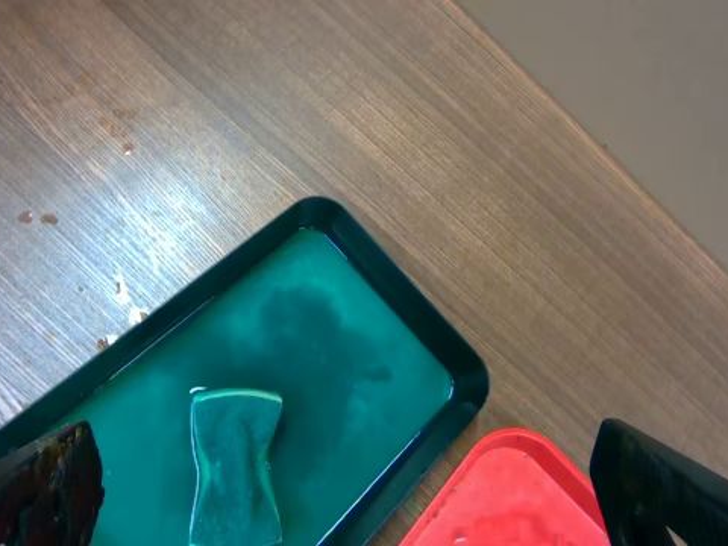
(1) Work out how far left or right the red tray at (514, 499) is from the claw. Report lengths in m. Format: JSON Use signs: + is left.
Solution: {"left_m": -0.120}
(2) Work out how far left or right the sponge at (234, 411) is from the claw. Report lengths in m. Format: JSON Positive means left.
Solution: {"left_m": 0.070}
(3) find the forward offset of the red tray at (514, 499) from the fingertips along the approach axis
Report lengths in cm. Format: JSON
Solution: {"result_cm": 17.6}
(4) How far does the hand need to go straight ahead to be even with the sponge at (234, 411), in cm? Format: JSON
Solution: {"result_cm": 16.2}
